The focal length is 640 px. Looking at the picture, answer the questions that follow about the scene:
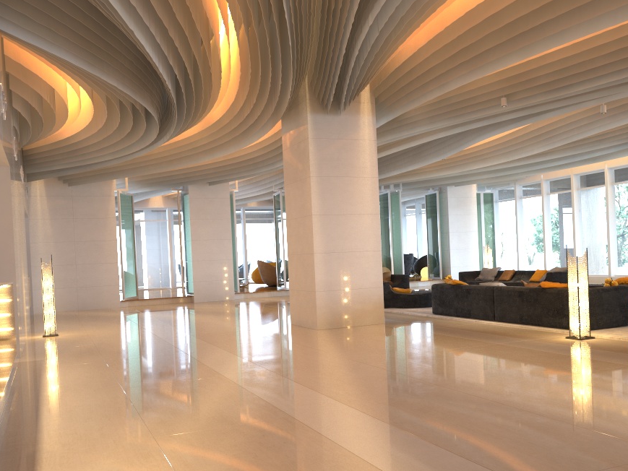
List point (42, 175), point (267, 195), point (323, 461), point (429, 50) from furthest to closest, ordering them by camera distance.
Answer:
point (267, 195), point (42, 175), point (429, 50), point (323, 461)

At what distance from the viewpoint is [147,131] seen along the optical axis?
12504 mm

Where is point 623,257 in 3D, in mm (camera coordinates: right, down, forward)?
(9308, 661, 19022)

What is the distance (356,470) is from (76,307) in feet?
53.7

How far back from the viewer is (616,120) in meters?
12.4

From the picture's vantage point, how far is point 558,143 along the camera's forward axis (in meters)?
14.8

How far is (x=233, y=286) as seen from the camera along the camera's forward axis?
19704mm

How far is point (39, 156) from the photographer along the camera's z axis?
48.9ft

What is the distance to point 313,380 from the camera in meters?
6.10

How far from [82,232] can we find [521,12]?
47.7ft

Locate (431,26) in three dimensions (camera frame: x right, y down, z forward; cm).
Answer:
(151, -267, 830)

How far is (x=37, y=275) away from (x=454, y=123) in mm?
12325

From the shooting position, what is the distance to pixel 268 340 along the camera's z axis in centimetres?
933

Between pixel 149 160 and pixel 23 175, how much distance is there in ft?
9.73

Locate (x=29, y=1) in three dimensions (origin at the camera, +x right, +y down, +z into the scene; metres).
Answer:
(-2.73, -2.25, 6.37)

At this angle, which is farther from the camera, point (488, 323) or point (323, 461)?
point (488, 323)

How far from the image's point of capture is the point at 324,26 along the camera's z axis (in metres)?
7.55

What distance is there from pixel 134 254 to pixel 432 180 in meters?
10.1

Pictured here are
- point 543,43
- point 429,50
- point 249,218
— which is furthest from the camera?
point 249,218

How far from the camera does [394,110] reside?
10978mm

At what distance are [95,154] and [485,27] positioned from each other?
366 inches

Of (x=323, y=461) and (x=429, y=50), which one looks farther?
(x=429, y=50)

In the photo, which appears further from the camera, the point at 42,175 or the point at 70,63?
the point at 42,175
